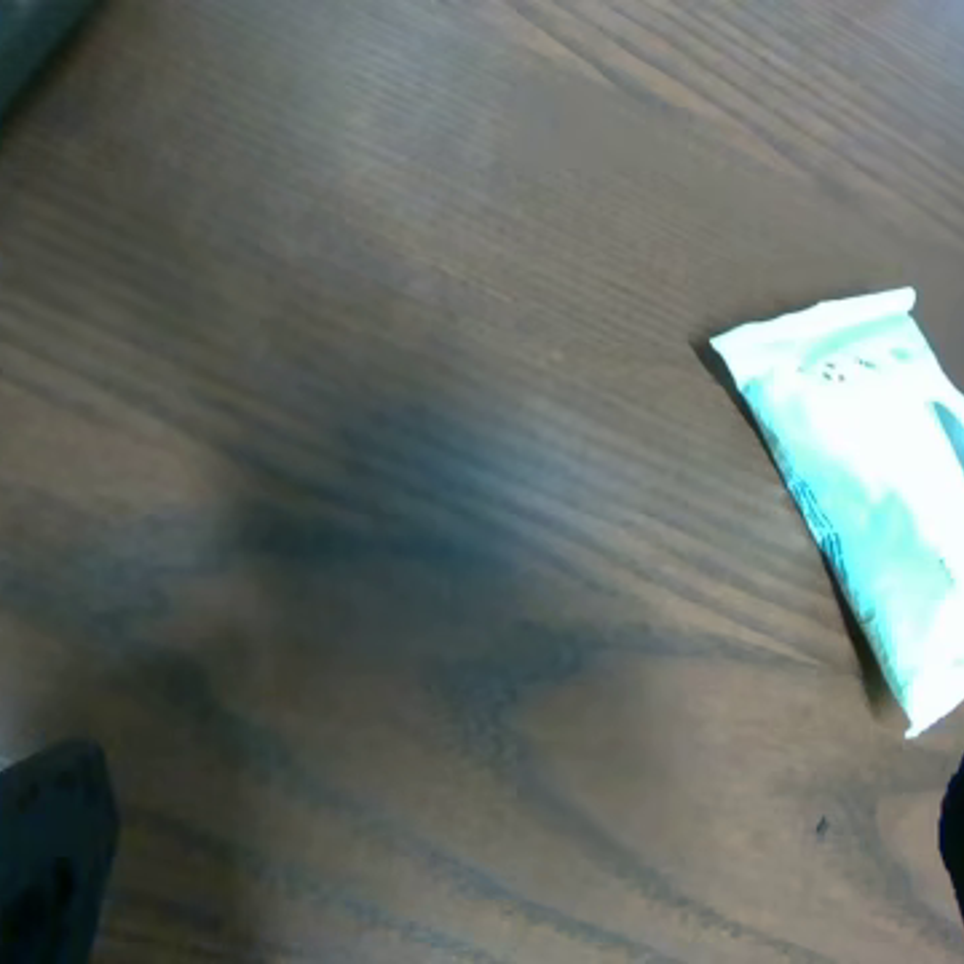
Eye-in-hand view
**On which side, left or right, of the fingers is the white wipes pack?**
Right.

**From the fingertips, how far forward (along the gripper axis) is the white wipes pack in cm?**
15.2 cm.

